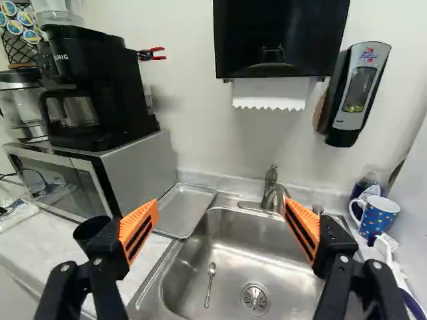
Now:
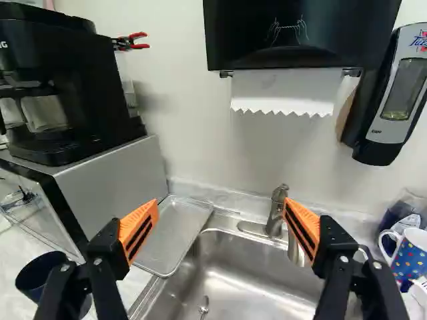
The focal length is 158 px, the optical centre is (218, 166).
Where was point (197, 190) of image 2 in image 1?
[202, 177]
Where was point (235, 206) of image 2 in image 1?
[235, 189]
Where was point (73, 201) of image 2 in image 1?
[111, 179]
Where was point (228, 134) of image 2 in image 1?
[228, 128]
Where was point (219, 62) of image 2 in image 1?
[225, 72]
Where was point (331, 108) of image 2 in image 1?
[304, 104]
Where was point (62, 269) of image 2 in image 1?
on the gripper
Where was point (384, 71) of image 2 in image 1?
[343, 77]
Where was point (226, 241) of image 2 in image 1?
[228, 217]
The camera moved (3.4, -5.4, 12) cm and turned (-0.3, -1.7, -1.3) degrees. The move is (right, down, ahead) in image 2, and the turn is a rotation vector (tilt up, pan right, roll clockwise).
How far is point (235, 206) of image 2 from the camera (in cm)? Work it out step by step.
In image 1: (235, 189)
Lens distortion: small
Without the rotation = (235, 189) rotated by (0.3, 1.7, 1.3) degrees = (239, 189)
Disparity in y = 189 - 206 = -17 px
Pixels from centre = 189 - 166 = 23 px
Depth = (focal length * move down - pixels from centre * move ahead) / disparity = (158 * (-5.4) - 23 * 12) / (-17) = (-853.2 - 276) / (-17) = -1129.2 / (-17) = 66.4 cm
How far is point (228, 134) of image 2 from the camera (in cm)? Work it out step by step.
In image 1: (228, 128)
Lens distortion: small
Without the rotation = (228, 128) rotated by (0.3, 1.7, 1.3) degrees = (234, 127)
Disparity in y = 127 - 134 = -7 px, too small to triangulate
Depth by eye ≈ 57.8 cm
